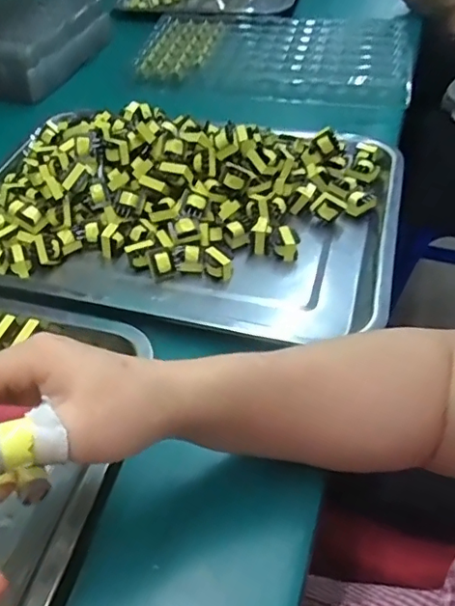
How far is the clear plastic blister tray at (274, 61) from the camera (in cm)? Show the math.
Endpoints: (134, 63), (413, 64)
True size ≈ 37.5 cm
Size in pixels = √((413 − 134)² + (64 − 63)²) = 279 px
Focal length ≈ 550 px
Depth = focal length × true size ÷ size in pixels = 550 × 37.5 ÷ 279 = 73.9 cm
